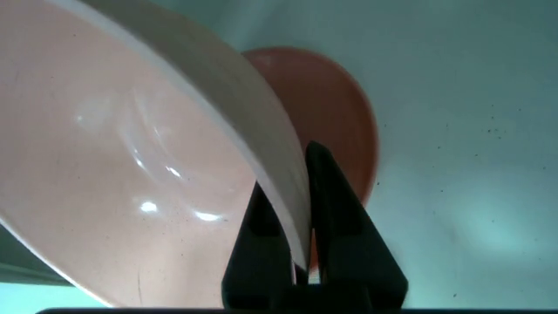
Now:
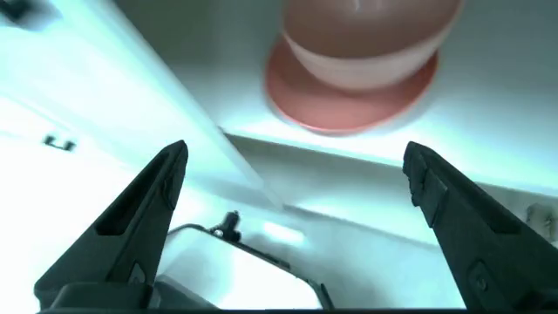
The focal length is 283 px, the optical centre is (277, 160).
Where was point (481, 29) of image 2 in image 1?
[448, 62]
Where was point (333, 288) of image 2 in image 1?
out of view
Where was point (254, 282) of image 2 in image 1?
out of view
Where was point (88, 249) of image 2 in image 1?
on the gripper
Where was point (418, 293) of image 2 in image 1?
out of view
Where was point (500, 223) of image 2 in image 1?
on the gripper
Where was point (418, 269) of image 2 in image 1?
out of view
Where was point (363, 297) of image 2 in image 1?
out of view
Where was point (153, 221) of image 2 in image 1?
on the gripper
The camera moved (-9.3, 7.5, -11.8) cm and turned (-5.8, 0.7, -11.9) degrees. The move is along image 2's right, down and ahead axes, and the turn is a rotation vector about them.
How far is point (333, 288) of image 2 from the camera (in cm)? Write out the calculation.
In image 1: out of view, so can't triangulate
Depth by eye ~ 58.0 cm
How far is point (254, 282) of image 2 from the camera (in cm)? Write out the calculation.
In image 1: out of view, so can't triangulate
Depth by eye ~ 40.7 cm
